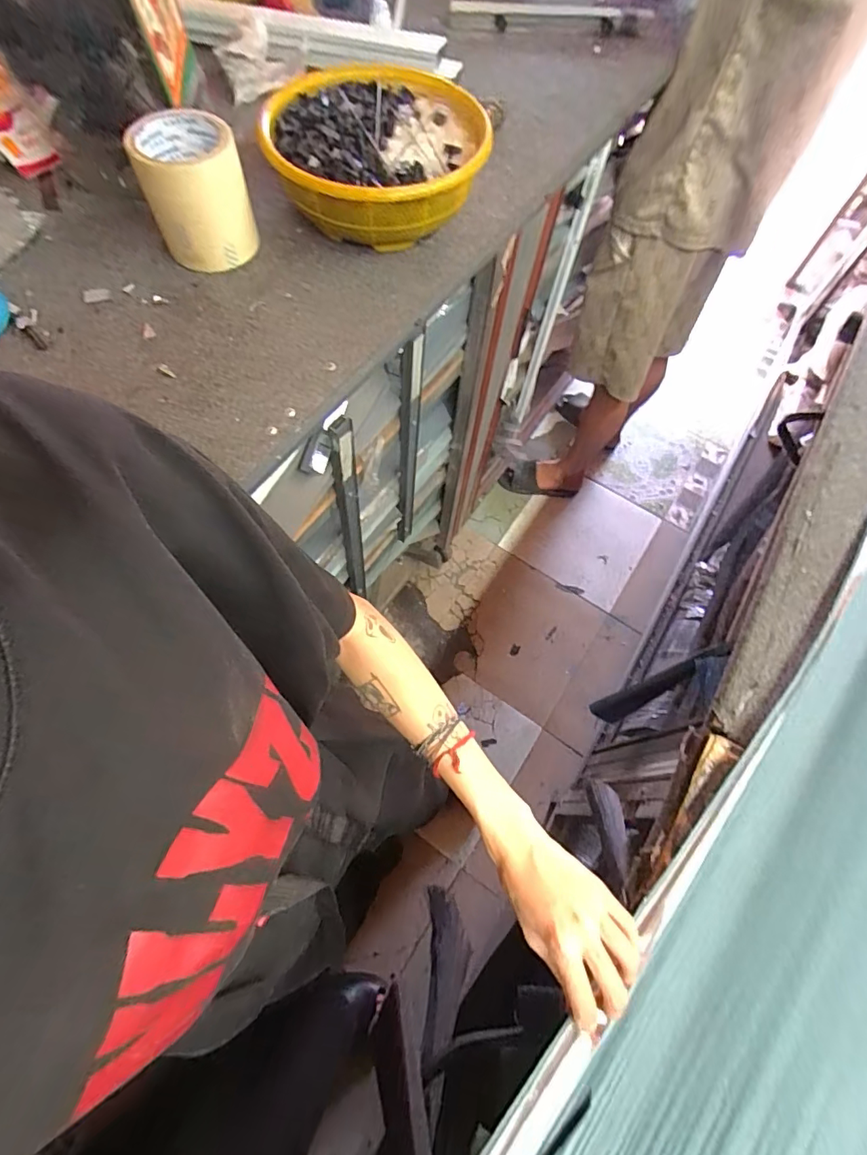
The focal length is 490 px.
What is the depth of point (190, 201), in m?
0.440
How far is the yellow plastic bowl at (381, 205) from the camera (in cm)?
52.8
